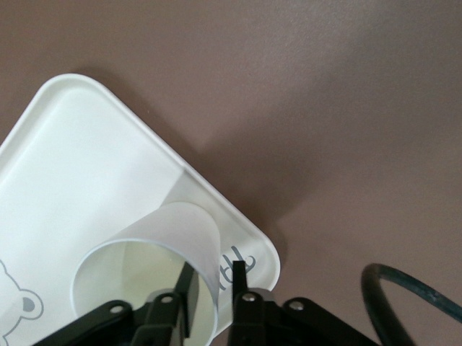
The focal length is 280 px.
Forward gap along the gripper's axis between gripper tips and the cup?
Answer: 28 mm
How far do I shift left or right to line up with the cup?
Answer: 55 mm to the left
